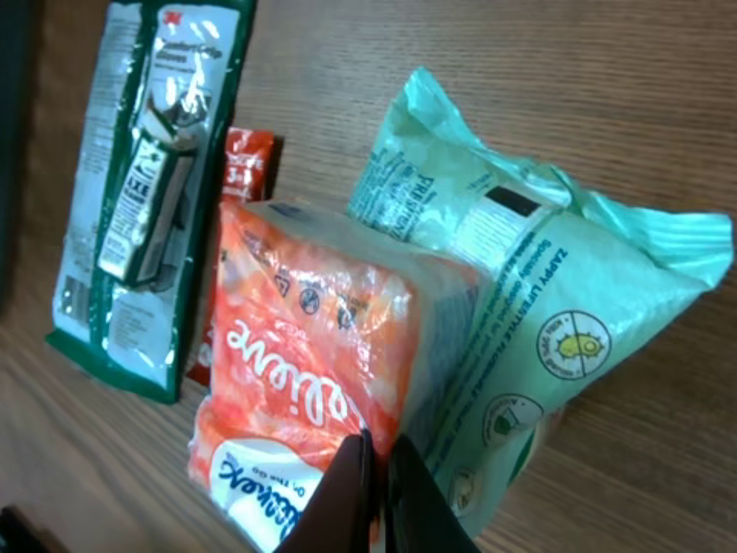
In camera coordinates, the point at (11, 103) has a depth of 430 millimetres.
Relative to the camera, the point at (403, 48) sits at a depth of 237 millimetres.
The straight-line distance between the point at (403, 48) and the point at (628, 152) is 115 millimetres.
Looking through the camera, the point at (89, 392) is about 391 millimetres away.
